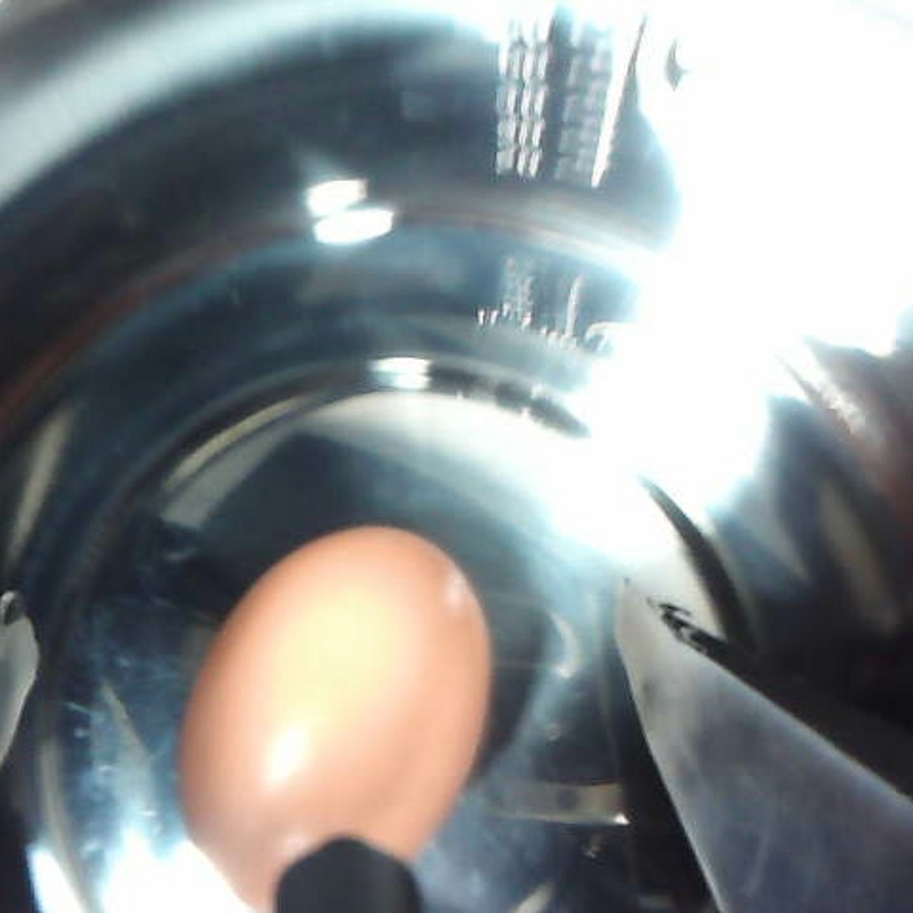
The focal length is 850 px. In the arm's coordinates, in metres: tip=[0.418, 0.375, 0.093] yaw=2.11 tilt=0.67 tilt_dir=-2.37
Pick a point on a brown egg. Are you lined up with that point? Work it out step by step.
Brown egg: pixel (335, 704)
Going straight down, the gripper lands at: (332, 619)
Offset right in the image ≈ 0.003 m
Offset up in the image ≈ -0.012 m
Image right, in the arm's axes = (cos(yaw), sin(yaw)) = (cos(2.11), sin(2.11)) = (-0.513, 0.858)
Image up, in the arm's axes = (-sin(yaw), cos(yaw)) = (-0.858, -0.513)
Move = offset right × image right + offset up × image up = 0.003 × (-0.513, 0.858) + (-0.012) × (-0.858, -0.513) = (0.009, 0.009) m
Target = tip + move = (0.418, 0.375) + (0.009, 0.009) = (0.427, 0.384) m
Length of the move = √(0.009² + 0.009²) = 0.013 m
Lined up (within 0.02 m)? 0.013 < 0.02, so yes
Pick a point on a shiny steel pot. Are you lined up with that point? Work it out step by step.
Shiny steel pot: pixel (185, 286)
Going straight down, the gripper lands at: (332, 619)
Offset right in the image ≈ -0.030 m
Offset up in the image ≈ 0.063 m
Image right, in the arm's axes = (cos(yaw), sin(yaw)) = (cos(2.11), sin(2.11)) = (-0.513, 0.858)
Image up, in the arm's axes = (-sin(yaw), cos(yaw)) = (-0.858, -0.513)
Move = offset right × image right + offset up × image up = -0.030 × (-0.513, 0.858) + 0.063 × (-0.858, -0.513) = (-0.039, -0.058) m
Target = tip + move = (0.418, 0.375) + (-0.039, -0.058) = (0.379, 0.317) m
Length of the move = √((-0.039)² + (-0.058)²) = 0.070 m
Lined up (within 0.02 m)? 0.070 ≥ 0.02, so no
